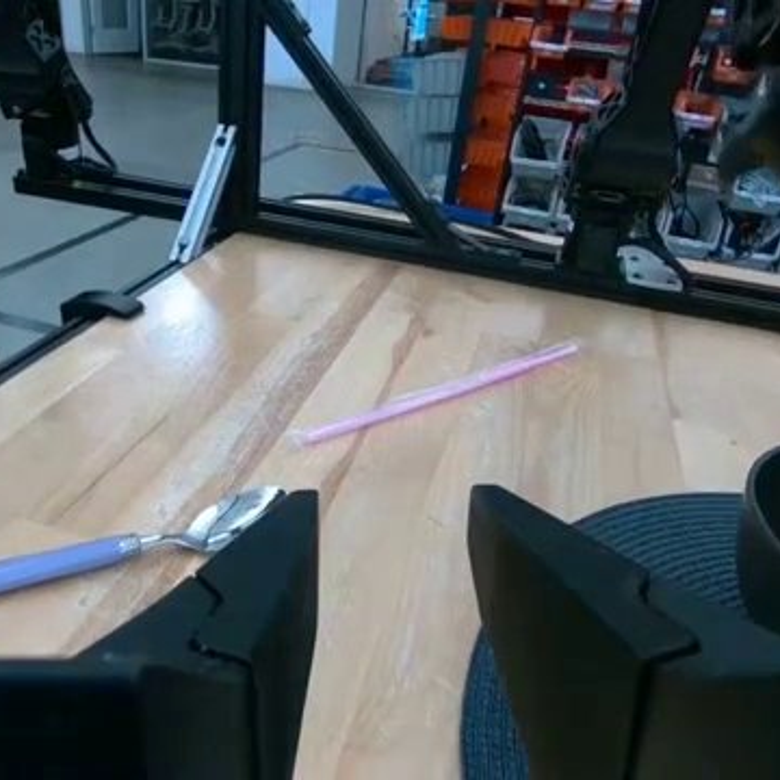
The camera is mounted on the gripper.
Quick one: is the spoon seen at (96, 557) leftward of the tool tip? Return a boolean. True
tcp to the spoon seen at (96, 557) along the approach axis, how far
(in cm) That'd be 17.4 cm.
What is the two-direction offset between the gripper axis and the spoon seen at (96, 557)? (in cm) It's 11.3 cm left and 12.5 cm down.
